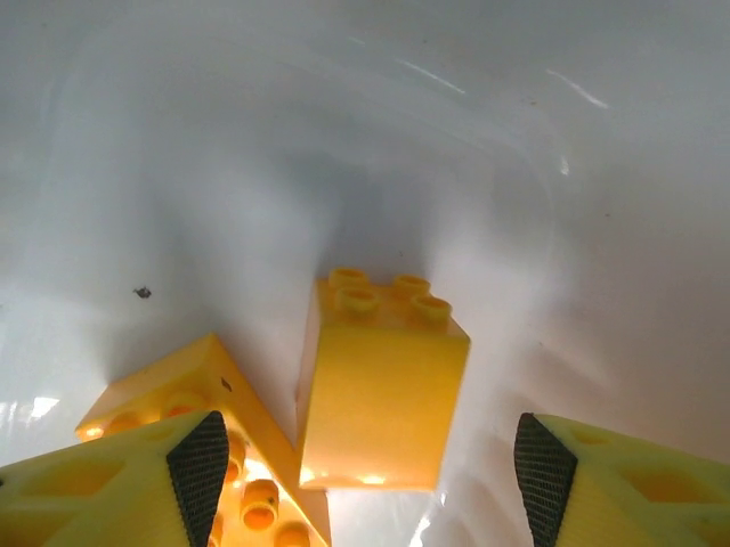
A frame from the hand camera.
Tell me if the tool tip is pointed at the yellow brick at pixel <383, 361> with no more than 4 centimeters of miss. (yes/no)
yes

